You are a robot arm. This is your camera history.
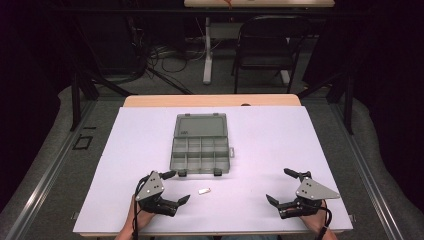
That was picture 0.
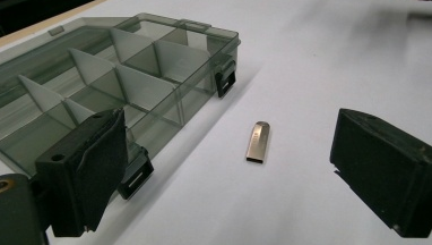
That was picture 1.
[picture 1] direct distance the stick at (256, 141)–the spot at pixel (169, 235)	9cm.
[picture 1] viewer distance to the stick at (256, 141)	19cm.
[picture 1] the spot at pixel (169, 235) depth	14cm.
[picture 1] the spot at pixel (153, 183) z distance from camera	17cm.
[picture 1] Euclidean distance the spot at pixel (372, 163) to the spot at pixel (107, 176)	8cm.
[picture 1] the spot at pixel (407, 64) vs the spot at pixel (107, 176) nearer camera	The spot at pixel (107, 176).
